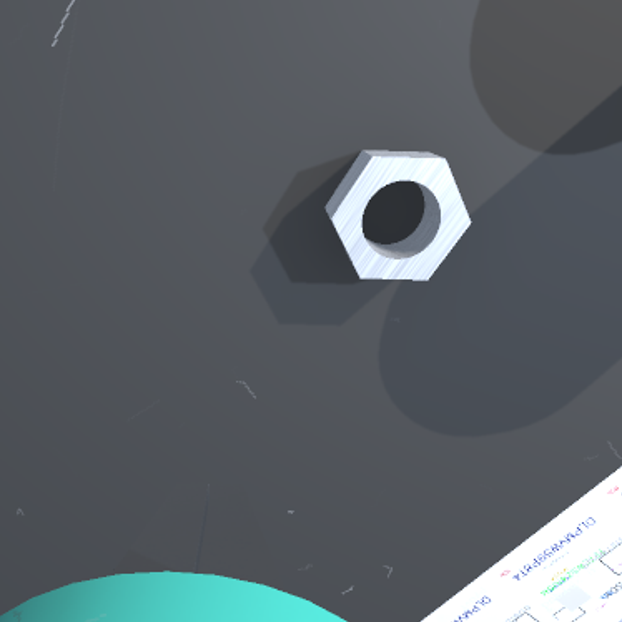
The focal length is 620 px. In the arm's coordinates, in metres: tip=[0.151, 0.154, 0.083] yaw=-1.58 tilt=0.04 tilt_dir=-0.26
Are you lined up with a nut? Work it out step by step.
Nut: at (426, 235)
Where the gripper would land: (230, 308)
Offset right in the image ≈ 0.067 m
Offset up in the image ≈ 0.030 m
Image right, in the arm's axes = (cos(yaw), sin(yaw)) = (cos(-1.58), sin(-1.58)) = (-0.009, -1.000)
Image up, in the arm's axes = (-sin(yaw), cos(yaw)) = (1.000, -0.009)
Move = offset right × image right + offset up × image up = 0.067 × (-0.009, -1.000) + 0.030 × (1.000, -0.009) = (0.029, -0.067) m
Target = tip + move = (0.151, 0.154) + (0.029, -0.067) = (0.180, 0.087) m
Length of the move = √(0.029² + (-0.067)²) = 0.073 m
Lined up (within 0.02 m)? 0.073 ≥ 0.02, so no
